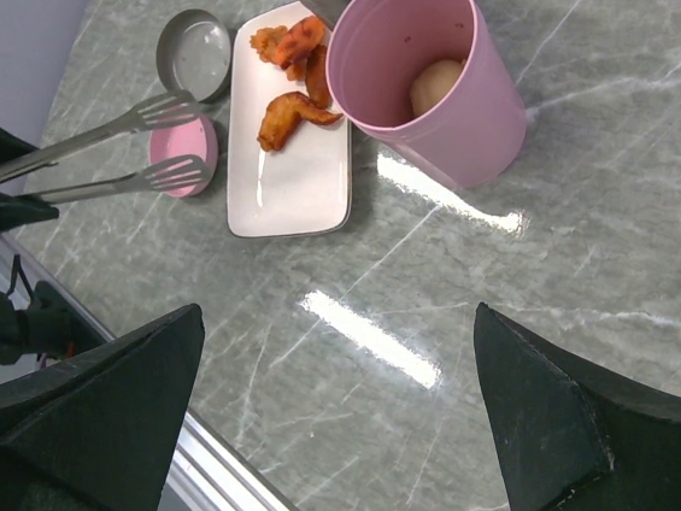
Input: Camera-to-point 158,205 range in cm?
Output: 63.0 cm
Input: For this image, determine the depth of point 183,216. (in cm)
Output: 60.3 cm
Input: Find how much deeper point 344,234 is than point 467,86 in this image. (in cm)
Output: 20.3 cm
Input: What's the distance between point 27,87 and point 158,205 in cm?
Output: 37.5 cm
